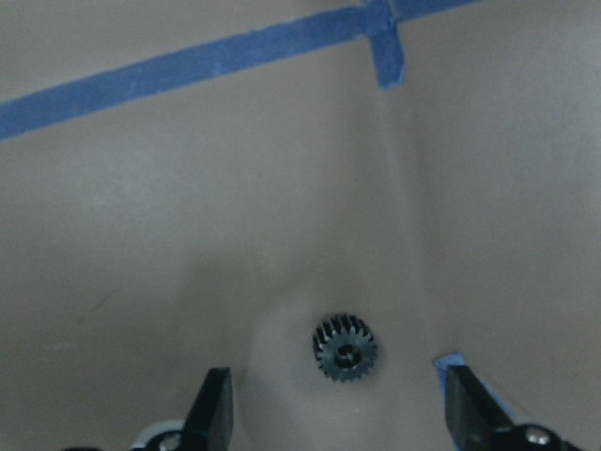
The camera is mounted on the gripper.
Depth of the small black toothed gear at pixel (345, 348) from the viewer (inches)? The camera is 6.2 inches from the small black toothed gear at pixel (345, 348).
How far is the small black toothed gear at pixel (345, 348) from the tool's pointing line, up or down, in the wrist camera image (inches)? 0.5 inches up.
Exercise: find the lateral displacement from the fingertips to the small black toothed gear at pixel (345, 348). Use inches. Roughly 0.1 inches to the right.
